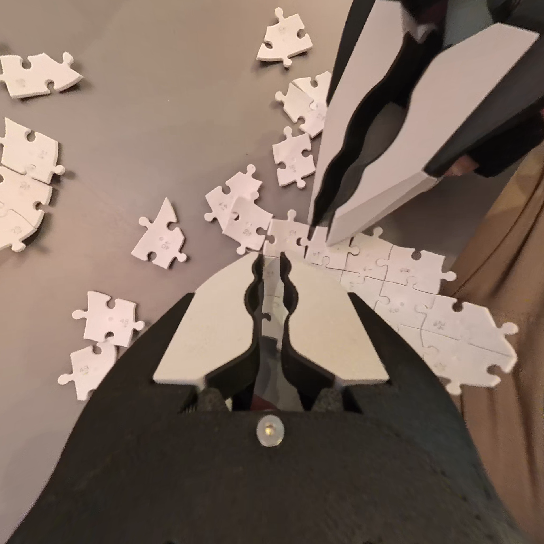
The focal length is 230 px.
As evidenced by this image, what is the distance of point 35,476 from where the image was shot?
135mm

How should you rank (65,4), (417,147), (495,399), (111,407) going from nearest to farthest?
1. (111,407)
2. (417,147)
3. (65,4)
4. (495,399)

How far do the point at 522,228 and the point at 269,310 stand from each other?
252mm

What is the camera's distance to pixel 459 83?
0.258 ft

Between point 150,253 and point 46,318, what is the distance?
7.1 centimetres

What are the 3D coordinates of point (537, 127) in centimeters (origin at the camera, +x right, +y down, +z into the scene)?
(10.0, -5.4, 8.6)

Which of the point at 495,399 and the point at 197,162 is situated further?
the point at 495,399

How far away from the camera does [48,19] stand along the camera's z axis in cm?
13.7

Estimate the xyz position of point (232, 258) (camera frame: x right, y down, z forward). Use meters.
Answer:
(-0.026, -0.009, 0.151)

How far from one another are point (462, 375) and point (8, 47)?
310mm

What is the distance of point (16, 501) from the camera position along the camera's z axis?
13.4 centimetres

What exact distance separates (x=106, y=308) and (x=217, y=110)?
14.5cm

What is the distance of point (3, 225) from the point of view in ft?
0.424

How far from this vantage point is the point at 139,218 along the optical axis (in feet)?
0.471

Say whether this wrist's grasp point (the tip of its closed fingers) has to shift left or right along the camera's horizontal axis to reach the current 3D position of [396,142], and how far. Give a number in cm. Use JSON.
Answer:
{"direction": "right", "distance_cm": 5.2}

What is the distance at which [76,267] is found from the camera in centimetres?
13.9

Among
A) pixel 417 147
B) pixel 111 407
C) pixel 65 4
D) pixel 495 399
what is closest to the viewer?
pixel 111 407

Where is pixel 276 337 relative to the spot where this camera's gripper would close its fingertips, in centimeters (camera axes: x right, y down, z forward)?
(0.3, 5.2, 0.5)

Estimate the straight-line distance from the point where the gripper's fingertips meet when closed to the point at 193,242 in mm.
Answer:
52

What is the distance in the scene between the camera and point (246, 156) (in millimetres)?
153

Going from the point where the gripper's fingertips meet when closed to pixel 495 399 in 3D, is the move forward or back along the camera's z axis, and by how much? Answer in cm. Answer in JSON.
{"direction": "forward", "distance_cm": 5.0}

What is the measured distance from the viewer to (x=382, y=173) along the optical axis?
0.336ft

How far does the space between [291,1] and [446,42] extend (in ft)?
0.398

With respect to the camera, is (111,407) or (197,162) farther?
(197,162)

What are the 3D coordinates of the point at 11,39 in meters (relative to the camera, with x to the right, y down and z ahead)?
(-0.153, -0.137, 0.134)

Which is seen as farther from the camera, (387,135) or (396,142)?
(387,135)

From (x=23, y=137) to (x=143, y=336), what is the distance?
0.154 meters
